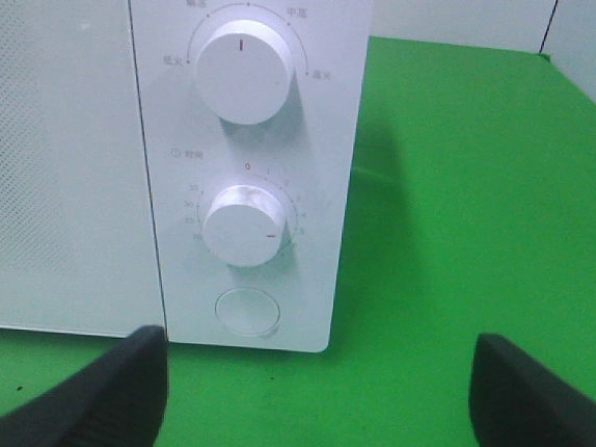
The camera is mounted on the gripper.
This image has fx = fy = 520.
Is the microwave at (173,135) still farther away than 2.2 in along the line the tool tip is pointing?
yep
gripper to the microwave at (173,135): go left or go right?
Looks like left.
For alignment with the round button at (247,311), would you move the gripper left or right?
Easy: left.
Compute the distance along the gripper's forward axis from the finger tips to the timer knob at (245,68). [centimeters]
10.7 cm from the fingertips.
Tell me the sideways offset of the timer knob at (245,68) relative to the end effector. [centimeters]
2.8 cm to the left to line up with the timer knob at (245,68).
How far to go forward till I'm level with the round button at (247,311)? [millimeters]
Approx. 150 mm.
